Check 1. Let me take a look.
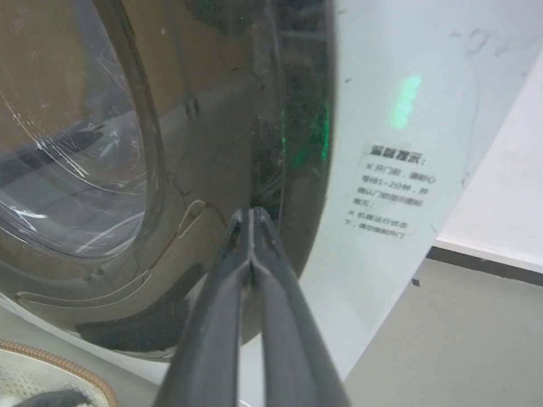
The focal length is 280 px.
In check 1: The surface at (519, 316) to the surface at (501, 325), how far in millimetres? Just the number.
68

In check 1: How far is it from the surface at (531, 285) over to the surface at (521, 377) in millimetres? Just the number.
312

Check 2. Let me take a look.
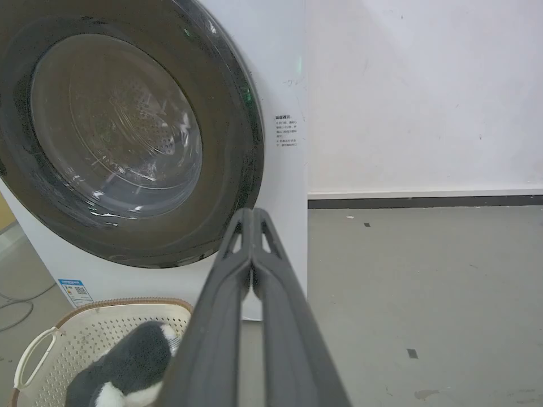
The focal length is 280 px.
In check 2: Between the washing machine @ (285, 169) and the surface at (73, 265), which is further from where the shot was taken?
surface at (73, 265)

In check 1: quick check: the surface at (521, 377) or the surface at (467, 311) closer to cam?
surface at (521, 377)

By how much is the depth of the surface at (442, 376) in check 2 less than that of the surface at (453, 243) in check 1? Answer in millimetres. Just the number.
190

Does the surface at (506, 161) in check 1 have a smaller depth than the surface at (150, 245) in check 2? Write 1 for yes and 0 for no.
0

